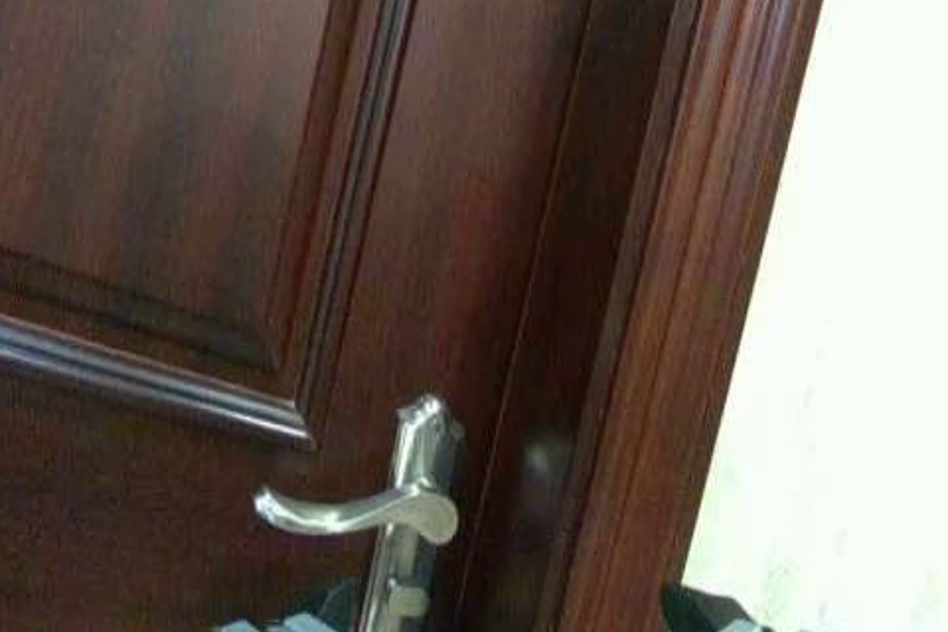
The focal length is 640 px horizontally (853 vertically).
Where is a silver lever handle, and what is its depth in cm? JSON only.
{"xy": [417, 506], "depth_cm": 36.5}
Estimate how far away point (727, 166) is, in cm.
33.6
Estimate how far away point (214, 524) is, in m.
0.368
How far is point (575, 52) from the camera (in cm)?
41.6
